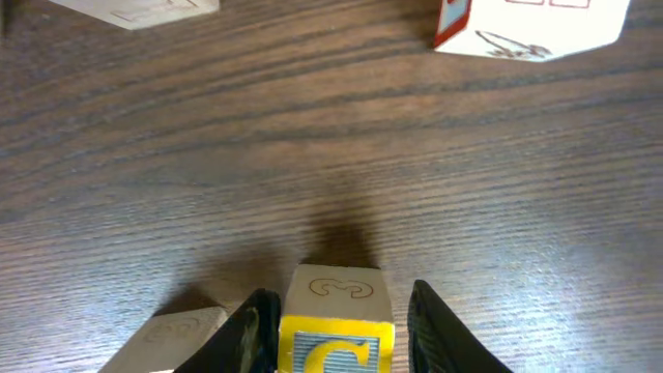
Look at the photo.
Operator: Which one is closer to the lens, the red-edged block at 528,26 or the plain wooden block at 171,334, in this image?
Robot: the red-edged block
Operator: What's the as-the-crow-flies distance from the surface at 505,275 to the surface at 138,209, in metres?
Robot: approximately 0.126 metres
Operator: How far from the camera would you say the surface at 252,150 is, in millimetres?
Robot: approximately 107 millimetres
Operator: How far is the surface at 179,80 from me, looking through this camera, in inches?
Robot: approximately 4.1 inches
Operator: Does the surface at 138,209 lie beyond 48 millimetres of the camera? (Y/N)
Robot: Y
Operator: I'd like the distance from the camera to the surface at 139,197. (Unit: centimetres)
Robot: approximately 11.3 centimetres
